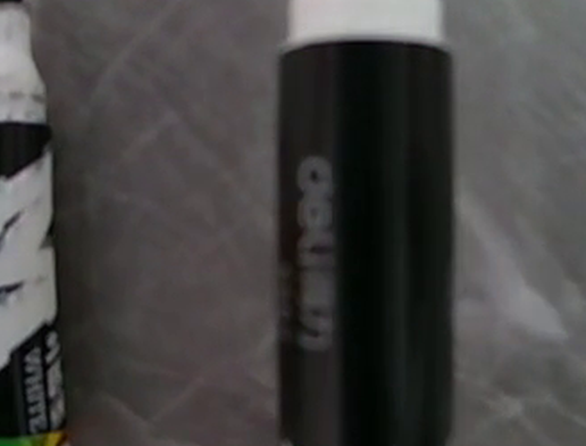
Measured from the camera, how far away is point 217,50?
106mm

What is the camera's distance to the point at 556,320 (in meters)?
0.10

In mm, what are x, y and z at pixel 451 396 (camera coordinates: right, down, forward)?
(12, 14, 57)

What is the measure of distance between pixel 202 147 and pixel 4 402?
0.04 meters

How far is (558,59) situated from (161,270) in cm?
6.3

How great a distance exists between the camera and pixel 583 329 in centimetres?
9.7

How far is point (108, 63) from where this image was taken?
0.11 meters

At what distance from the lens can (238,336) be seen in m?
0.10

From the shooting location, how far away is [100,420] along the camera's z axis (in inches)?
4.18

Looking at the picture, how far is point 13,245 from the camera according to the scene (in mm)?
97

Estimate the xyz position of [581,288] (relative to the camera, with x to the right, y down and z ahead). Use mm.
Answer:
(39, 9, 97)

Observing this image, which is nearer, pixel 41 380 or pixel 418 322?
pixel 418 322

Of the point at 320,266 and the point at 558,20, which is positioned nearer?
the point at 320,266

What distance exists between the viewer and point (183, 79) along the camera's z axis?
106 mm

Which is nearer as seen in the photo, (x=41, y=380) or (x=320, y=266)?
(x=320, y=266)

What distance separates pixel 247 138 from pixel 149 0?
26 millimetres

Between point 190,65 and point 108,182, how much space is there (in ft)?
0.07

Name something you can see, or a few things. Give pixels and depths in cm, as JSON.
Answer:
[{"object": "uncapped black pen", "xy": [365, 263], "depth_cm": 5.4}]
